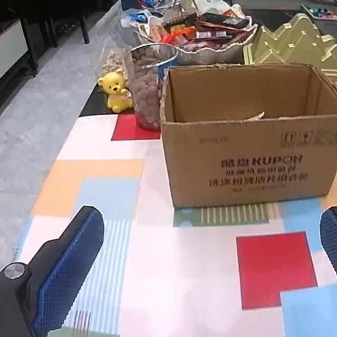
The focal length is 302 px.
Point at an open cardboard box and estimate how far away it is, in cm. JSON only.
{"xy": [255, 152], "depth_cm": 35.3}
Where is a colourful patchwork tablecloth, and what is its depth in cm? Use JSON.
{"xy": [215, 284], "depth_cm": 32.8}
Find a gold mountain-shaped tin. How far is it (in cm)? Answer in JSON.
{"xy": [296, 47], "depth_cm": 51.6}
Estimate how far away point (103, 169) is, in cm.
48.4
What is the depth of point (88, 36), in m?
2.076
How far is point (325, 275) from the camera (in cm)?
32.7
